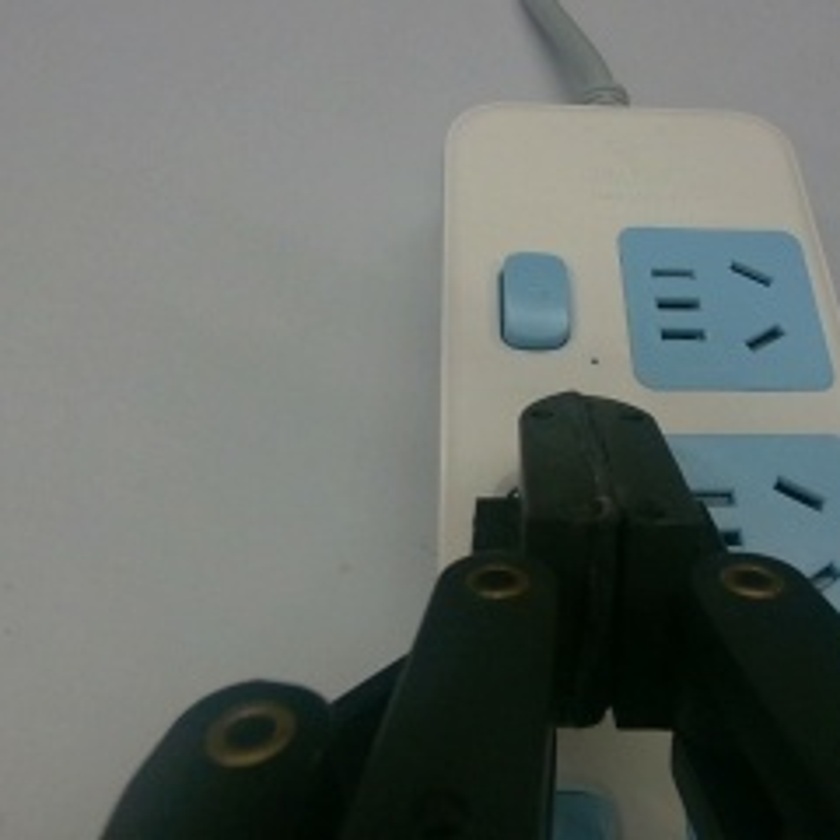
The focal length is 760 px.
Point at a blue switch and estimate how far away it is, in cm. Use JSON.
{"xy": [533, 302], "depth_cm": 12.7}
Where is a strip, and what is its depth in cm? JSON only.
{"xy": [649, 194], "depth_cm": 14.4}
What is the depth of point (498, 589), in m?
0.070
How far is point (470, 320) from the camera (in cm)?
12.8
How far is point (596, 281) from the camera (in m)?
0.133
